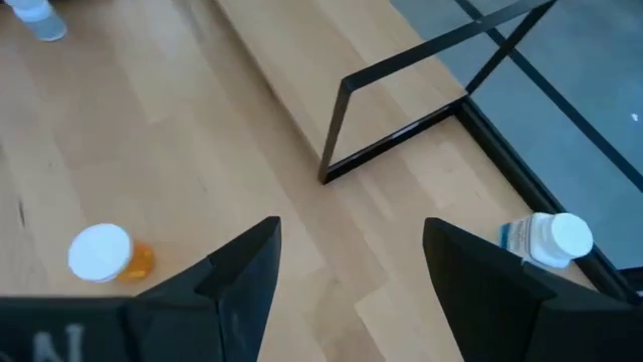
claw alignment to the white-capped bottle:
19.6 cm to the right, 9.9 cm down
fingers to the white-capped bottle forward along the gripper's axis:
15.7 cm
